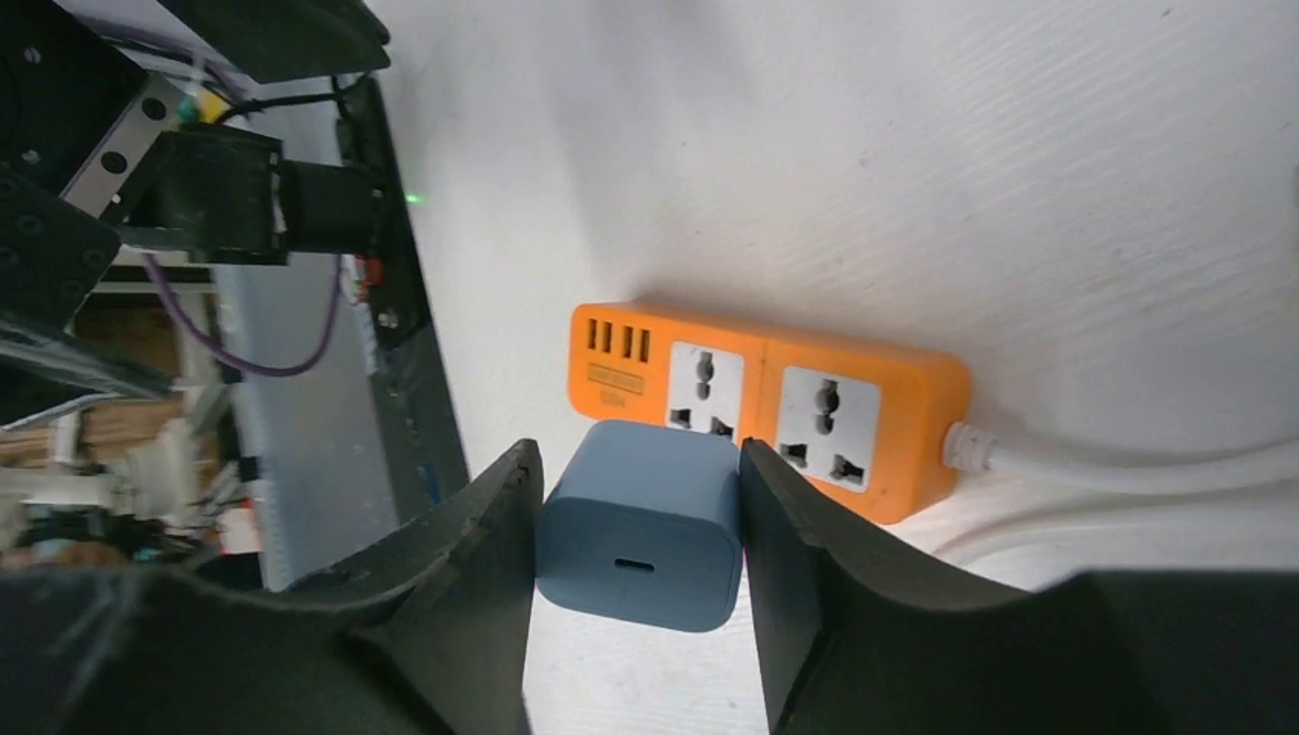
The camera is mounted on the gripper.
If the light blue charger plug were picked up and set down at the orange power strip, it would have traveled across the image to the right.
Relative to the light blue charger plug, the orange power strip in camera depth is farther.
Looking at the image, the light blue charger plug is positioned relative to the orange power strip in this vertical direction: down.
